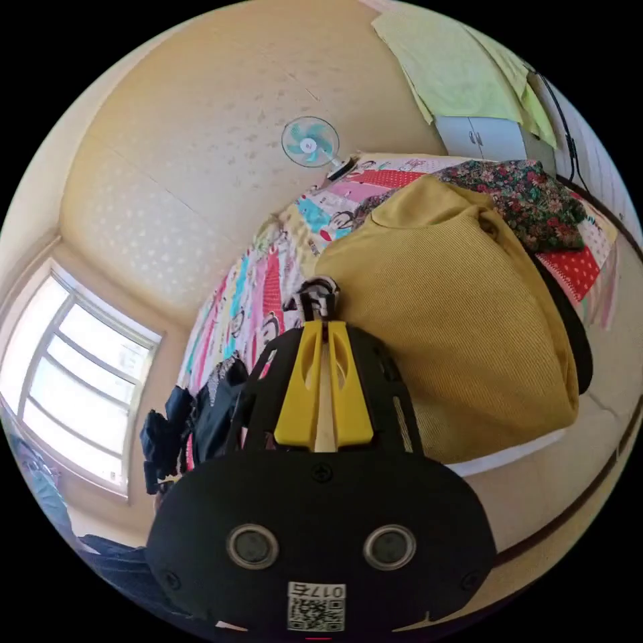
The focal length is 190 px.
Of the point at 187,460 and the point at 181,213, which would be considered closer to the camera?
the point at 187,460

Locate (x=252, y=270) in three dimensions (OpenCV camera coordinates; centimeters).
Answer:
(-40.5, -33.4, 102.5)

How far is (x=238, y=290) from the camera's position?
3.350 feet

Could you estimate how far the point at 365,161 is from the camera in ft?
2.479

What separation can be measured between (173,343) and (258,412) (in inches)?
86.31

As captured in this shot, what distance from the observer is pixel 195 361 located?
1.031 m

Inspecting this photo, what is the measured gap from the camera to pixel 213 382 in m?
0.634

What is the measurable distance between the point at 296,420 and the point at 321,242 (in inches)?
24.45

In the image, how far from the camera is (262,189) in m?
1.096

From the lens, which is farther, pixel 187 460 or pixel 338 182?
pixel 338 182

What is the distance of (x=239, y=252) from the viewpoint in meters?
1.423

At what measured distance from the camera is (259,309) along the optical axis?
674 millimetres

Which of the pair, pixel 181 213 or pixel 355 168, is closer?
pixel 355 168

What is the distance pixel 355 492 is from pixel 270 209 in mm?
1561

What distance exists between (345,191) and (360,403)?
878mm

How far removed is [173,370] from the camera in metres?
1.479

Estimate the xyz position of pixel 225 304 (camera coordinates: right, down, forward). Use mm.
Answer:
(-602, -148, 1074)

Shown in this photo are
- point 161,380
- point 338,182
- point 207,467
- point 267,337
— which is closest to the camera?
point 207,467

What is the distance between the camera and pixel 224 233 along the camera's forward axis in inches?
50.21

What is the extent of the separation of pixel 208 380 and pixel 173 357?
53.16 inches

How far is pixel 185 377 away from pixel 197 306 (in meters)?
0.978

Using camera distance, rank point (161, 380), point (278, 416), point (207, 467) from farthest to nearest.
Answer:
point (161, 380)
point (278, 416)
point (207, 467)

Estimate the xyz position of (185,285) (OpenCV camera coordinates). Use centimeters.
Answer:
(-132.5, -41.3, 152.0)
